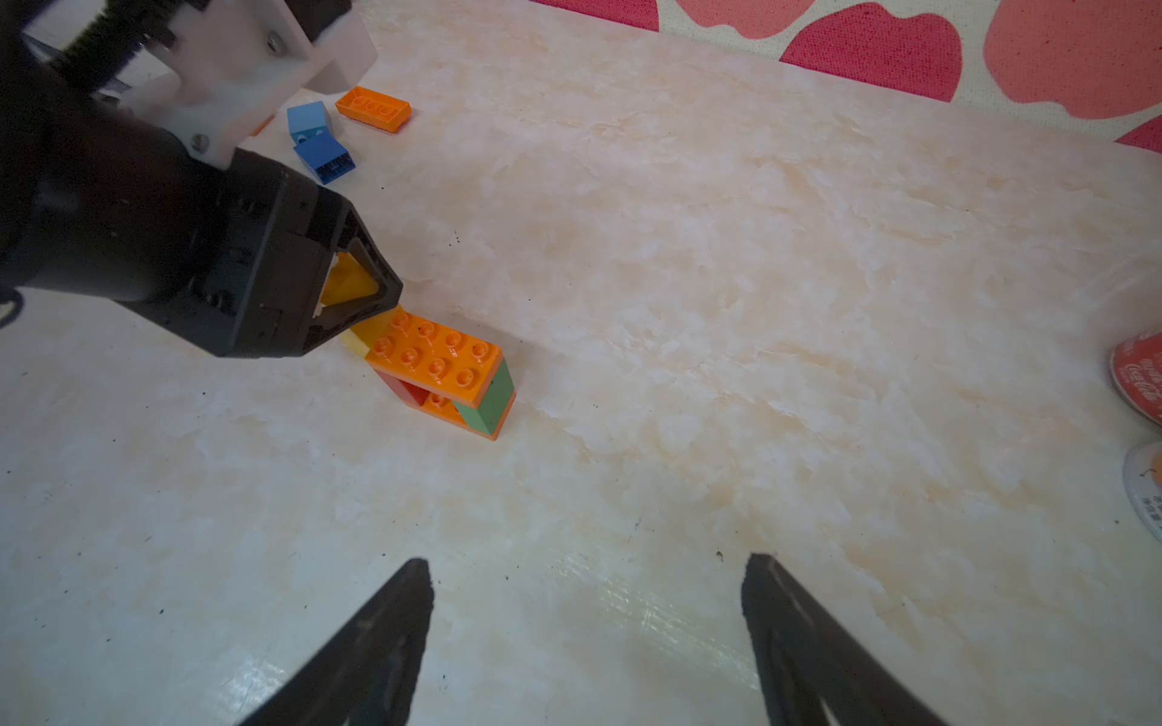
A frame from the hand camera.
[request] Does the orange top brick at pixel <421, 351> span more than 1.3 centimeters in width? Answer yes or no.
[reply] yes
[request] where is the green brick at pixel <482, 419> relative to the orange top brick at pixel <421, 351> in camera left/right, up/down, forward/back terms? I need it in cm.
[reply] right: 2.9, down: 3.5 and forward: 1.0
